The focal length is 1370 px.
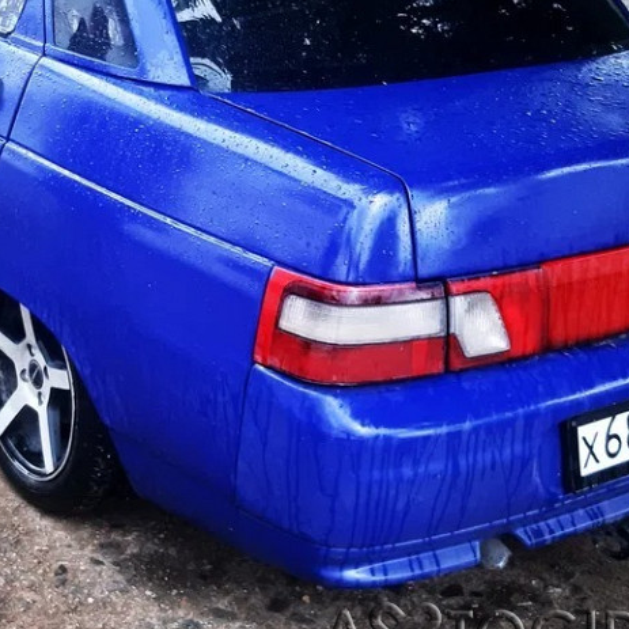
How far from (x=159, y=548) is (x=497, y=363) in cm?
114

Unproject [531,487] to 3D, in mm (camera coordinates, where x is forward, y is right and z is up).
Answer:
(2498, 393, -312)

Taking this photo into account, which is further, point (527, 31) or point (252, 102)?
point (527, 31)

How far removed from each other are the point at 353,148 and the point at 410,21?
0.69 meters

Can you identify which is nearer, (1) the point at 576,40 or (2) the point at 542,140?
(2) the point at 542,140

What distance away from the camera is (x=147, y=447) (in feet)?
9.04

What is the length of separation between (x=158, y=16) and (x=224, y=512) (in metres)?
1.01

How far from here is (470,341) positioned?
2416 mm

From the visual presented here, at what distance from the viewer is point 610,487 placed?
2.62m

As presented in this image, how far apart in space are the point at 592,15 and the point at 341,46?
2.51ft

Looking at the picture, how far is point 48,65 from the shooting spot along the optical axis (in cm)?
293

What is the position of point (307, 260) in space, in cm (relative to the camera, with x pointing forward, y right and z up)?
(236, -1, 9)

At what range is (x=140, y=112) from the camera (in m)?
2.69

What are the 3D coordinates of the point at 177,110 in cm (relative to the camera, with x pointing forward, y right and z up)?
(265, -27, 40)

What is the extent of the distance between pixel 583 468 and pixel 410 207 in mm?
609

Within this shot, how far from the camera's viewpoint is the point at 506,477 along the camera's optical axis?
2453mm

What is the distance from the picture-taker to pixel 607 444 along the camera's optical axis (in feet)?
8.39

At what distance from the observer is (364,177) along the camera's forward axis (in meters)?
2.35

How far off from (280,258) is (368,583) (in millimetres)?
605

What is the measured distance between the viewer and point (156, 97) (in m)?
2.70

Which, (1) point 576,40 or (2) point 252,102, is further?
(1) point 576,40
